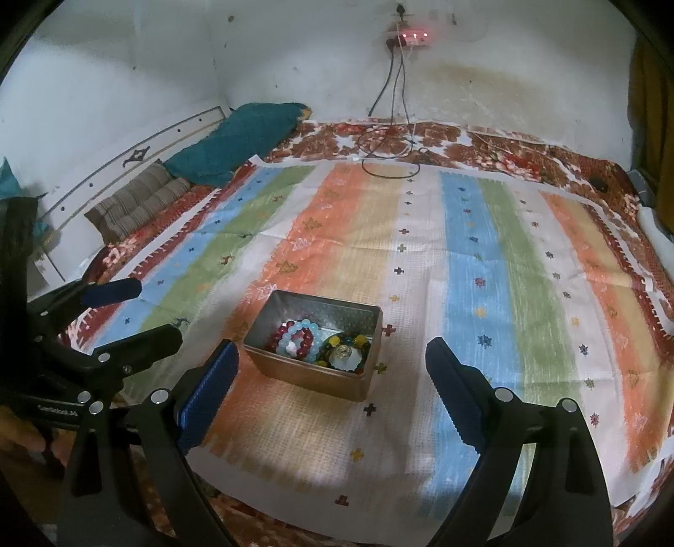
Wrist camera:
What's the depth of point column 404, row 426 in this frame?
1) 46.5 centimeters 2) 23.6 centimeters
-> 2
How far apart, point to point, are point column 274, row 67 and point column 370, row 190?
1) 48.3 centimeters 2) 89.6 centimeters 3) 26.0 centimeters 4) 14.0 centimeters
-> 2
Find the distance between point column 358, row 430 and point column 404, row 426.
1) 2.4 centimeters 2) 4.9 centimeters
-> 2
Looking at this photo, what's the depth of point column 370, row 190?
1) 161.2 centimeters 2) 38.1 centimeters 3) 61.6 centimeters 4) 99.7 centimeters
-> 3
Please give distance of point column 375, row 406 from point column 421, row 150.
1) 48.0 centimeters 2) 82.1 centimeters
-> 2
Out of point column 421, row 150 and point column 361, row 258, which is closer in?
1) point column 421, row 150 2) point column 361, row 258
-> 2
